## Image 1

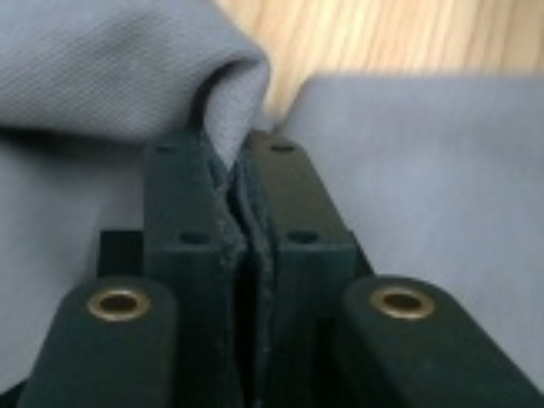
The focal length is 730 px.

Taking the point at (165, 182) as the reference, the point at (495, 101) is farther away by 27 mm.
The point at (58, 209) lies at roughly 102 mm from the camera.
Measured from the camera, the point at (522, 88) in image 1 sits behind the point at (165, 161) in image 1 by 25 mm.
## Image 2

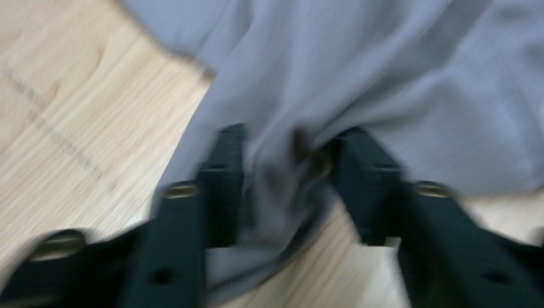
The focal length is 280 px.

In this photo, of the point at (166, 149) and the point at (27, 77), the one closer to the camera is the point at (166, 149).
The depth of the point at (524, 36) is 142 mm.
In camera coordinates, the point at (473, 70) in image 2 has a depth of 132 mm.
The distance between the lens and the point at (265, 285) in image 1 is 83 mm.
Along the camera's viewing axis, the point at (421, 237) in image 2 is 63 mm out.
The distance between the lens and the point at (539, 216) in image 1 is 113 mm.
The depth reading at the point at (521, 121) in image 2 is 119 mm.
